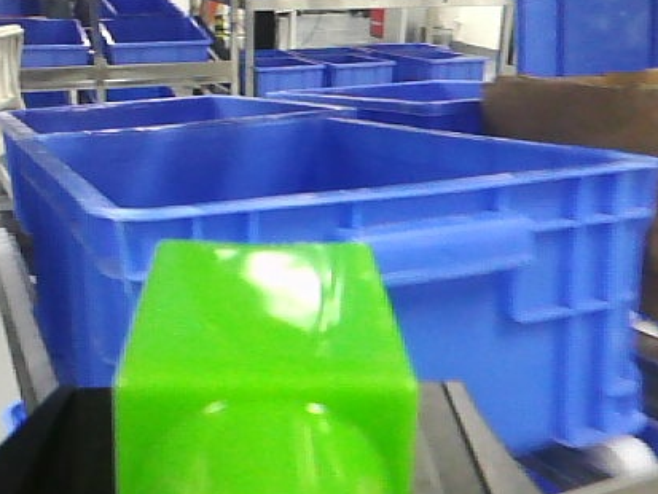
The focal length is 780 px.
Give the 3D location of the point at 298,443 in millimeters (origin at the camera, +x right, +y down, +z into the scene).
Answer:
(-3, 20, 81)

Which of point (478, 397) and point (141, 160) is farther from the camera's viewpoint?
point (141, 160)

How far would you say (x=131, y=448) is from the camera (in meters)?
0.08

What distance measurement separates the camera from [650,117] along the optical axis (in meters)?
0.64

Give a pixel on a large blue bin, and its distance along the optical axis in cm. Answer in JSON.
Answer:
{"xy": [391, 230], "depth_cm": 41.8}

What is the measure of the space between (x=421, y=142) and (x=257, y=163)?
0.23m

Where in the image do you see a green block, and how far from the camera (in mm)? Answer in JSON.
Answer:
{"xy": [263, 392], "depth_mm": 83}

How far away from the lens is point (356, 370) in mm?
86

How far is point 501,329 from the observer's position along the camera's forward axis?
0.47 meters

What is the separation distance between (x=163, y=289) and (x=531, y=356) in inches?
16.26

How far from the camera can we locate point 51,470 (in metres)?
0.09

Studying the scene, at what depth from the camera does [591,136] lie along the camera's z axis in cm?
72.2

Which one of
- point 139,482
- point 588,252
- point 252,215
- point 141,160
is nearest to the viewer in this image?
point 139,482

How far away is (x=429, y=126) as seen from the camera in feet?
2.89

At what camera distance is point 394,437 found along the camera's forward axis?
85mm

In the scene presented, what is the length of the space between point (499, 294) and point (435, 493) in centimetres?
37.7

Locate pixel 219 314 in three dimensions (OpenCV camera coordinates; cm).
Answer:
(-1.3, 0.8, 9.4)

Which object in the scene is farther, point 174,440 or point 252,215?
point 252,215
